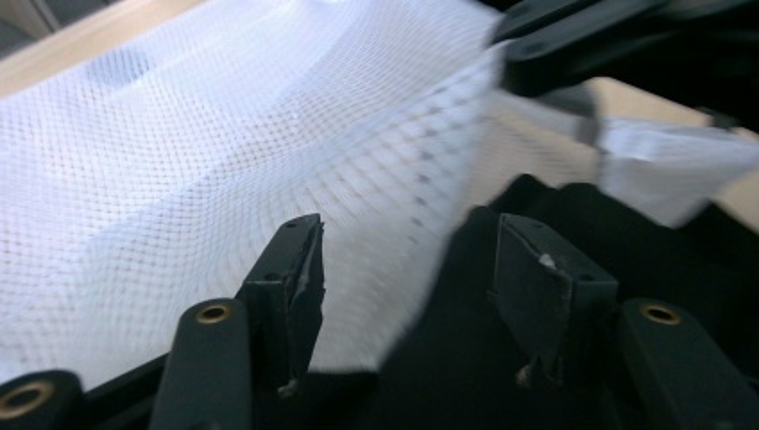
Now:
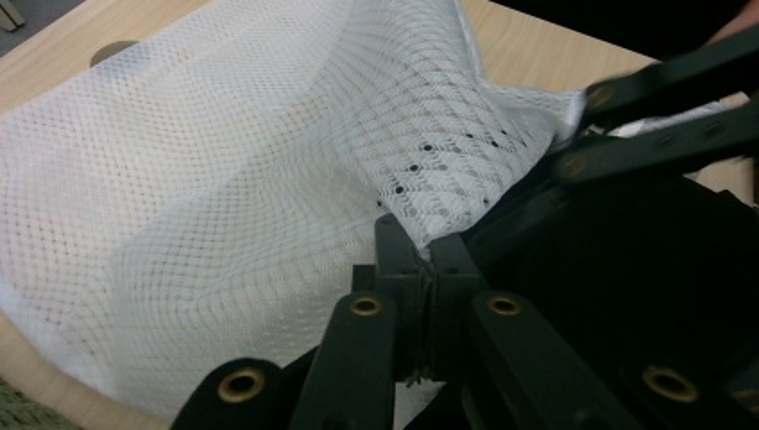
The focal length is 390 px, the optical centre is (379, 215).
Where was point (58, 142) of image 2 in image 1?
[14, 143]
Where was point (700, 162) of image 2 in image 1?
moved
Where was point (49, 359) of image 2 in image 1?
out of view
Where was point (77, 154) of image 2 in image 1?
[32, 156]
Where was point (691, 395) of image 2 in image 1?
on the gripper
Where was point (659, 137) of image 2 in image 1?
moved
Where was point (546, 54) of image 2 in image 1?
hidden
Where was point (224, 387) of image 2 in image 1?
on the gripper
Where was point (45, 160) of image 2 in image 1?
out of view
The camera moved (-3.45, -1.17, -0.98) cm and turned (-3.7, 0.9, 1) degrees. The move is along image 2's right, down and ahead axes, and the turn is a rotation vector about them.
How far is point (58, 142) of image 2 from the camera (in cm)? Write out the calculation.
In image 1: (14, 143)
Lens distortion: small
Without the rotation = (14, 143) rotated by (3.7, -0.9, -1) degrees = (-4, 122)
Parallax in x = -4 - 58 = -62 px
Pixels from centre = -4 - 379 = -383 px
Depth = (focal length * move right - pixels from centre * move ahead) / parallax = (390 * (-3.45) - (-383) * (-0.98)) / (-62) = (-1345.5 - 375.34) / (-62) = -1720.84 / (-62) = 27.8 cm
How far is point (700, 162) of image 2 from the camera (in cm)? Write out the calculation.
In image 1: it moved, so can't triangulate
Estimated depth ≈ 10.7 cm
